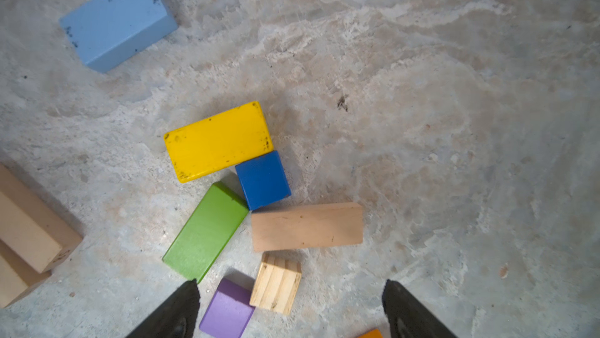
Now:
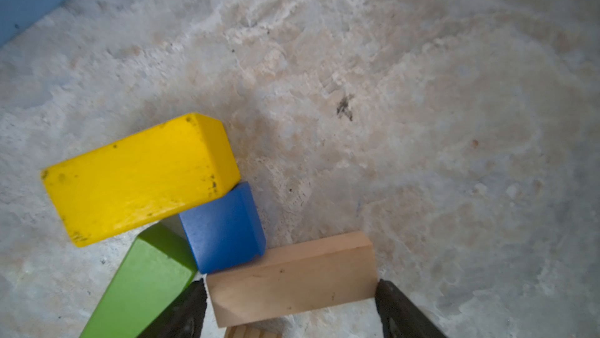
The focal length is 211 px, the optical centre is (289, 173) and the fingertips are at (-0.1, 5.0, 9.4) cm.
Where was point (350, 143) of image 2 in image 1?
[346, 126]
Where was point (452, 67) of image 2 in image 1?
[410, 78]
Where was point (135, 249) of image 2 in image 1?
[211, 192]
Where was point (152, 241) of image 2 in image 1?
[221, 188]
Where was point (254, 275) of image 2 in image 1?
[283, 217]
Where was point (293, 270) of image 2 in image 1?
[309, 217]
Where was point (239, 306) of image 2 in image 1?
[271, 237]
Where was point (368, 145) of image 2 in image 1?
[358, 127]
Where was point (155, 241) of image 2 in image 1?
[222, 188]
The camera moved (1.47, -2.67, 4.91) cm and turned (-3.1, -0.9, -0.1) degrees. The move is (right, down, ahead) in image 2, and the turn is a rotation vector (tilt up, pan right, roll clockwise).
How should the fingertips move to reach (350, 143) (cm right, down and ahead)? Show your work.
Match in image 1: (346, 126)
Lens distortion: small
Corrected for the turn = (346, 126) rotated by (3.1, 0.9, 0.1) degrees = (350, 114)
Disparity in y = 114 - 143 = -29 px
Pixels from centre = 114 - 173 = -59 px
Depth = (focal length · move down - pixels from centre · move ahead) / disparity = (211 · (-2.67) - (-59) · 4.91) / (-29) = (-563.37 - (-289.69)) / (-29) = -273.68 / (-29) = 9.4 cm
Right of the camera = (x - centre x) · depth / focal length = (350 - 289) · 9.4 / 211 = 2.7 cm
Down from the camera = (y - centre y) · depth / focal length = (143 - 173) · 9.4 / 211 = -1.3 cm
From the fingertips = (right, down, depth) - fingertips = (2.7, -1.3, 9.4) - (-0.1, 5.0, 9.4) = (2.8, -6.3, 0.0) cm
Would the fingertips close on that exact spot? no
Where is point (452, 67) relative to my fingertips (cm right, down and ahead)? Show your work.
Match in image 1: (410, 78)
Lens distortion: small
Corrected for the turn = (410, 78) rotated by (3.1, 0.9, 0.1) degrees = (418, 63)
Disparity in x = 418 - 452 = -34 px
Pixels from centre = 418 - 289 = 129 px
Depth = (focal length · move right - pixels from centre · move ahead) / disparity = (211 · 1.47 - 129 · 4.91) / (-34) = (310.17 - 633.39) / (-34) = -323.22 / (-34) = 9.5 cm
Right of the camera ≈ 7.4 cm
Down from the camera ≈ -4.5 cm
From the fingertips = (right, down, depth) - fingertips = (7.4, -4.5, 9.5) - (-0.1, 5.0, 9.4) = (7.5, -9.5, 0.1) cm
Would the fingertips close on that exact spot? no
